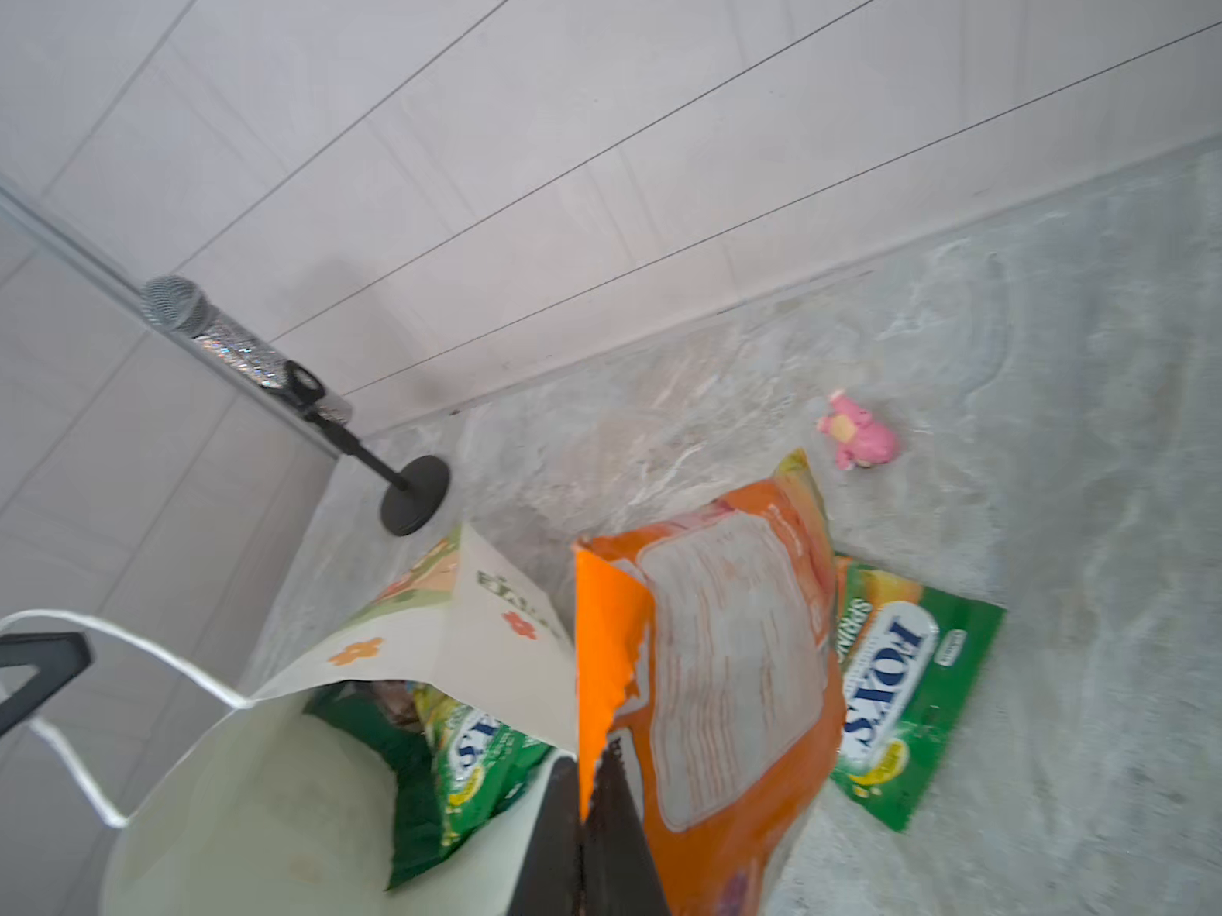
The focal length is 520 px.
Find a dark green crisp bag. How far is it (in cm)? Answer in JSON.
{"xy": [913, 633], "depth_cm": 34.1}
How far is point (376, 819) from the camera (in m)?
0.395
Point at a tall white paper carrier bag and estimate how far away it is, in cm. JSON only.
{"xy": [263, 830], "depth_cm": 32.9}
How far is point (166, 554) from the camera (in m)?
0.719
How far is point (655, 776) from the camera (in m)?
0.106
